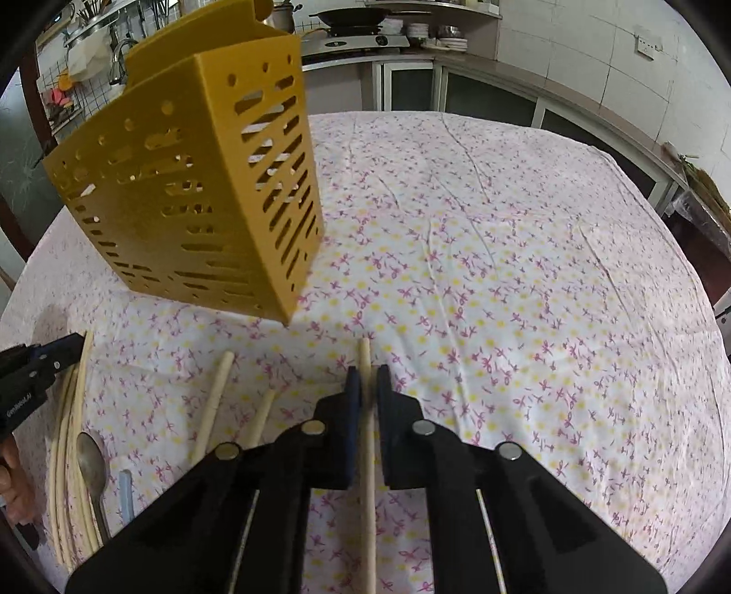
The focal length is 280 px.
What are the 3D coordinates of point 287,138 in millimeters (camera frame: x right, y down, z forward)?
(-34, -70, 105)

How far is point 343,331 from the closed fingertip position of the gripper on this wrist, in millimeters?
28

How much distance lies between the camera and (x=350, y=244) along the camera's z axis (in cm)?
17.6

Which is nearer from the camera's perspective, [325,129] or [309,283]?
[309,283]

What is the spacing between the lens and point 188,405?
0.117 meters

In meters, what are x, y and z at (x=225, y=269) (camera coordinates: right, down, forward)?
(-0.064, -0.014, 0.116)

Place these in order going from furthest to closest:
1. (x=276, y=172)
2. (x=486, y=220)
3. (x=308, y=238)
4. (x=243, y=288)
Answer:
(x=486, y=220)
(x=308, y=238)
(x=243, y=288)
(x=276, y=172)

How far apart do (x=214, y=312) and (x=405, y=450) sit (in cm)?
13.2

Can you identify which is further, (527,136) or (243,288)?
(527,136)

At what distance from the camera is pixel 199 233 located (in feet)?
0.322

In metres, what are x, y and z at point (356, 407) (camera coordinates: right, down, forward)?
(-0.003, 0.036, 0.090)

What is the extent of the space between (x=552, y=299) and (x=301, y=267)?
0.496 ft

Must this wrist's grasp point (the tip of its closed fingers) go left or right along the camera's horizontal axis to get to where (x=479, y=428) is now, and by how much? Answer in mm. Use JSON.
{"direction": "right", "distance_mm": 50}

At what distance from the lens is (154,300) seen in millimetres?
154

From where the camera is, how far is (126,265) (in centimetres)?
13.1

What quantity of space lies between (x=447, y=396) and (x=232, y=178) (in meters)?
0.123

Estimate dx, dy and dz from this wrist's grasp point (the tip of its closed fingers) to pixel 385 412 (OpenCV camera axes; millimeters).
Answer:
(5, 0, -43)

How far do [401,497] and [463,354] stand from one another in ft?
0.242

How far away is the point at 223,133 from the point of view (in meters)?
0.065

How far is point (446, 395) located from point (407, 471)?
2.47 inches

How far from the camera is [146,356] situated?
0.131m

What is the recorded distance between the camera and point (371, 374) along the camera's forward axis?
5.03 inches

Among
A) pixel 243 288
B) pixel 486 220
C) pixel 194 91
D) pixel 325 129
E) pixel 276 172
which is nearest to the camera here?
pixel 194 91

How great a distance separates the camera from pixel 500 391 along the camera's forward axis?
119 millimetres

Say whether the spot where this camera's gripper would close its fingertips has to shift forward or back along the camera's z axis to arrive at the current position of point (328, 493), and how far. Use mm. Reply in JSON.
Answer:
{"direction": "back", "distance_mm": 30}
